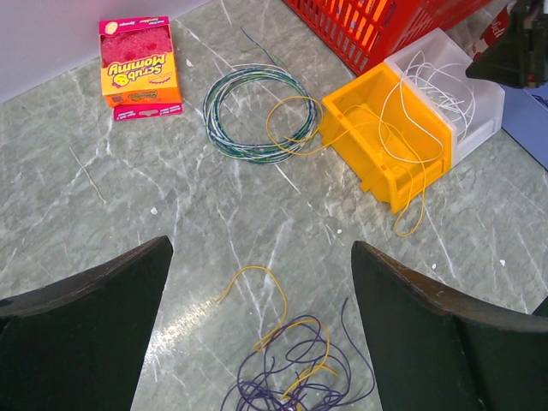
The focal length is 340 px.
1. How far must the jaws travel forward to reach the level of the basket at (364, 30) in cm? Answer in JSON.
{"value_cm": 41.8}
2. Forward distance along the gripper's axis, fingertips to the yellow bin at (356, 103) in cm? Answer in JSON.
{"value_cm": 37.8}
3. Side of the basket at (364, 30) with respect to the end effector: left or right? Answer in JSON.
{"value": "right"}
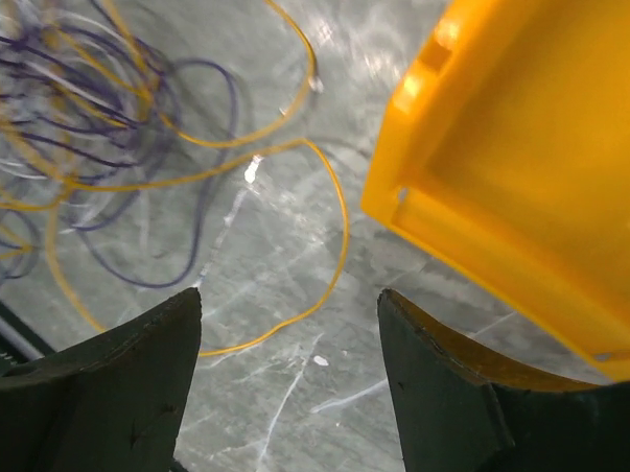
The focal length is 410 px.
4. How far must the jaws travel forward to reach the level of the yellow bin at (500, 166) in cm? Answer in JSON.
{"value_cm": 5.6}
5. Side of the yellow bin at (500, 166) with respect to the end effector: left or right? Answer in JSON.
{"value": "right"}
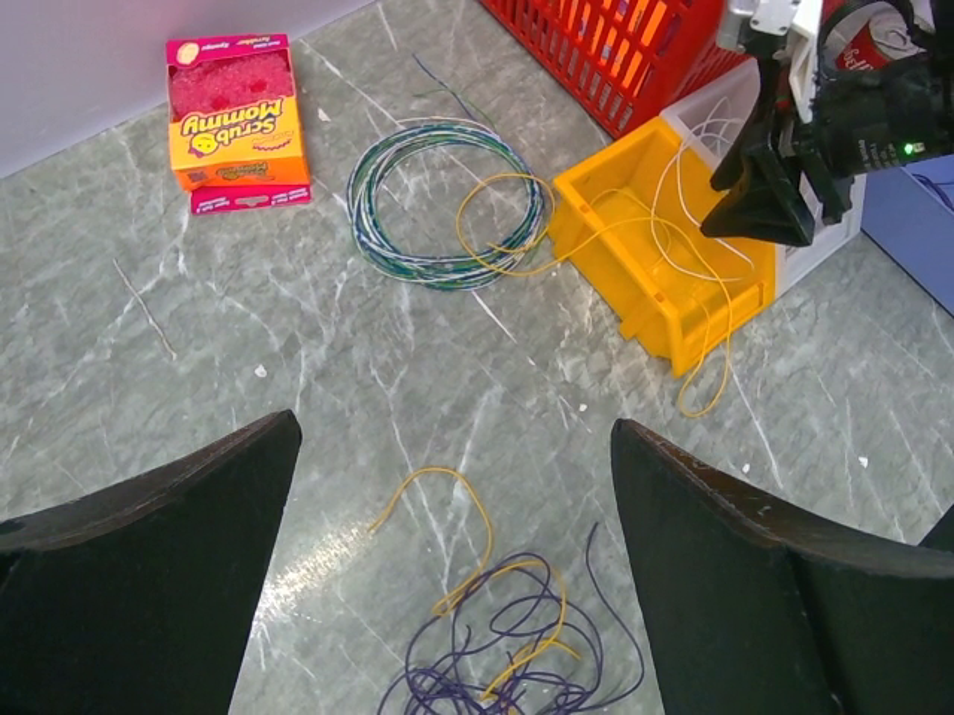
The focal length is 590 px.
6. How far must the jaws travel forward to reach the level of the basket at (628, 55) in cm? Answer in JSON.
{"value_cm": 41.3}
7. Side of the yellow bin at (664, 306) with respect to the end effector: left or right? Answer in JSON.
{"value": "right"}
